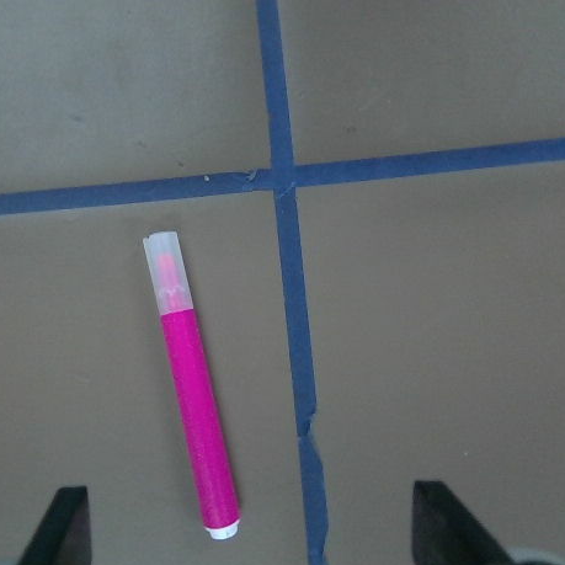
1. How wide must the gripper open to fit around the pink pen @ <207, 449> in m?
0.015
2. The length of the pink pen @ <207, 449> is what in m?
0.134
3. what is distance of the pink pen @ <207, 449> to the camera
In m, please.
0.243
